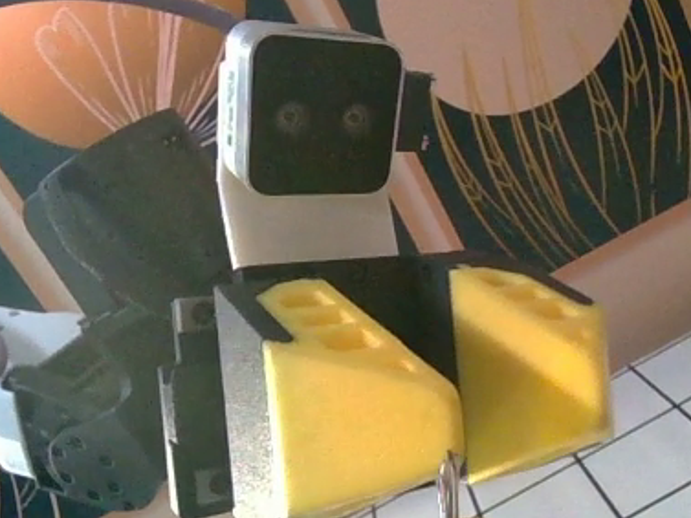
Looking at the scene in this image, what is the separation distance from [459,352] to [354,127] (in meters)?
0.07

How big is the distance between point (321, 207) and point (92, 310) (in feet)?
0.39

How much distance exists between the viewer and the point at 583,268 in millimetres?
750

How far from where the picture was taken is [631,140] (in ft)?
2.39

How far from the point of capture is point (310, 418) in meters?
0.13

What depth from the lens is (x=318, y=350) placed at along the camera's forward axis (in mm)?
134

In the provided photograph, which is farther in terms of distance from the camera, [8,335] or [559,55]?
[559,55]

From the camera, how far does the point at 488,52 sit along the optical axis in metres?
0.71

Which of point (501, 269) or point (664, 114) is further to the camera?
point (664, 114)

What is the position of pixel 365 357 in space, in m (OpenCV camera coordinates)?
(0.004, 0.018, 0.134)

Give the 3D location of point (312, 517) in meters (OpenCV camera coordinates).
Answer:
(-0.006, 0.048, 0.133)

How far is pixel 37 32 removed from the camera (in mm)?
695

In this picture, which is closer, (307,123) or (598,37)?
(307,123)

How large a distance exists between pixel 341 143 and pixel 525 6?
0.57 m

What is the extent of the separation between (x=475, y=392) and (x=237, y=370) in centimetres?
6.2

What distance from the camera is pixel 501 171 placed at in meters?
0.73

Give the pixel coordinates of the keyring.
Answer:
(448, 496)

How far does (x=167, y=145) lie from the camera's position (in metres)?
0.26
